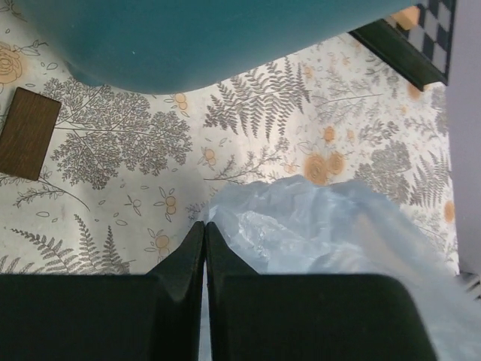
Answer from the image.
[request] Point to the small flat brown wooden tile, then give the depth in inches.
[reply] (26, 134), 8.7 inches
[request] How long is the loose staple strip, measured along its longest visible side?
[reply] I don't see the loose staple strip anywhere in the frame.
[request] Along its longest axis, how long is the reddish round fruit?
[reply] I'd need a view that shows the reddish round fruit, and this one doesn't.
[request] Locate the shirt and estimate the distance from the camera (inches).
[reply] I can't find the shirt in this picture.
